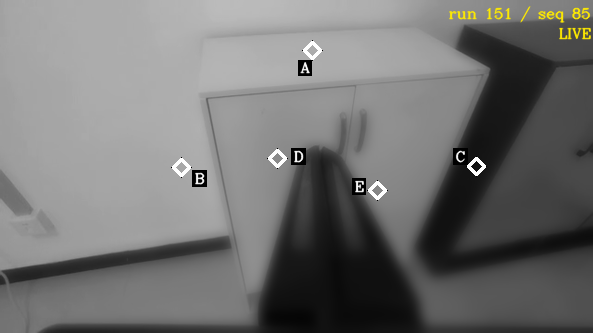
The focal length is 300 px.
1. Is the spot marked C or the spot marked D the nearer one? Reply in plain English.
The nearer one is the spot marked D.
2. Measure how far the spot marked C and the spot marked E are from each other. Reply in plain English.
Roughly 31 cm.
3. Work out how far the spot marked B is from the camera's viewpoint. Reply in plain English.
It's roughly 85 cm from the lens.
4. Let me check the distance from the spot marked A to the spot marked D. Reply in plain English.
Roughly 22 cm.
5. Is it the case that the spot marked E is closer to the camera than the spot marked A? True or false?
false
